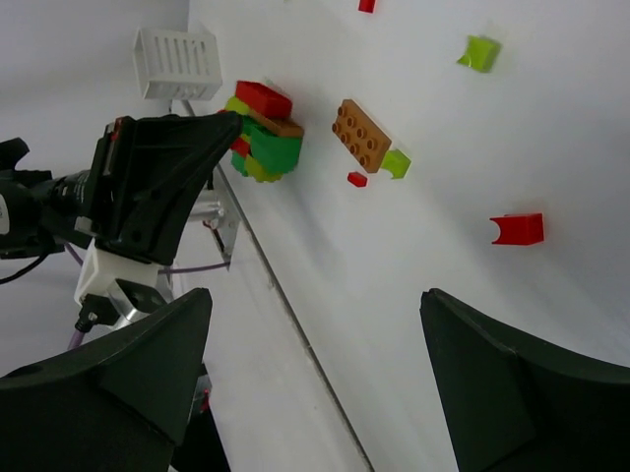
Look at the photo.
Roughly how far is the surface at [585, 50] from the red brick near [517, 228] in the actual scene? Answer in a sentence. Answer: The vector from the surface at [585, 50] to the red brick near [517, 228] has a length of 9.2 cm.
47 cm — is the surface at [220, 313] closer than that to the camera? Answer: No
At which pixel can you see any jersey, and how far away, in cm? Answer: I don't see the jersey anywhere in the frame.
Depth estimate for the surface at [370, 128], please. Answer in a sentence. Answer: The estimated depth of the surface at [370, 128] from the camera is 31.1 cm.
